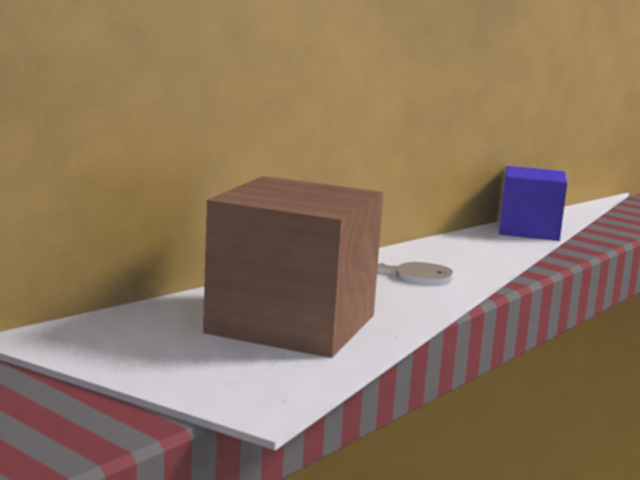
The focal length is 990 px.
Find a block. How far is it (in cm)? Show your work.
Position in the image: (533, 203)
Edge pixels: (529, 237), (537, 168)
Size in pixels = √((537 − 529)² + (237 − 168)²) = 69 px
Real size ≈ 3.2 cm
Depth = focal length × real size / size in pixels = 990 × 3.2 / 69 = 45.9 cm
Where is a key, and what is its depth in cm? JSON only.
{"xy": [419, 273], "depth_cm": 36.2}
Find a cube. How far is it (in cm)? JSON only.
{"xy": [291, 264], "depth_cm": 28.3}
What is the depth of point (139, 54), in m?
0.302
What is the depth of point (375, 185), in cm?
39.3
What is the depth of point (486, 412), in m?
2.437
